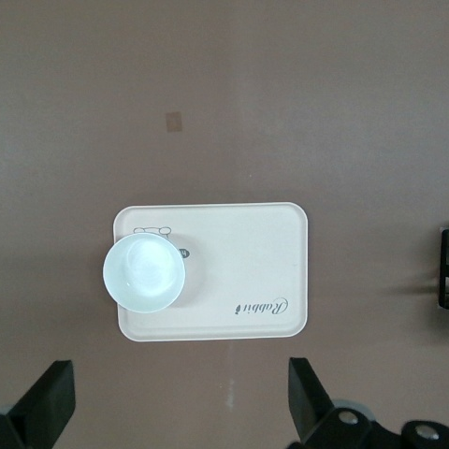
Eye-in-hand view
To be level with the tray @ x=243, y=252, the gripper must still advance 0.418 m.
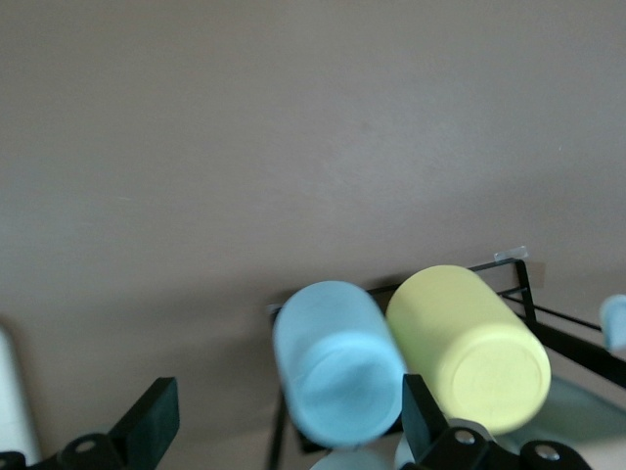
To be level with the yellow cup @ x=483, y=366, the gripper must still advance 0.012 m.
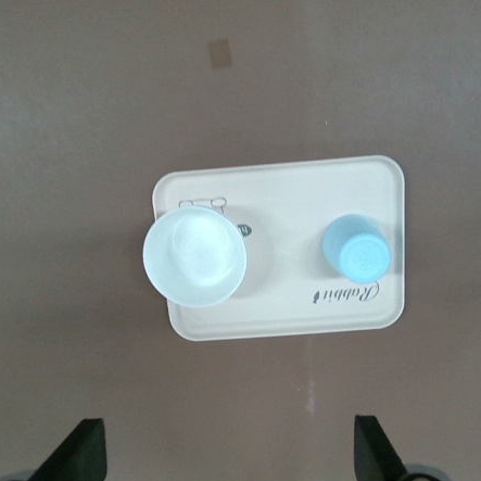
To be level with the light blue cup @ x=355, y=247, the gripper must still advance 0.284 m.
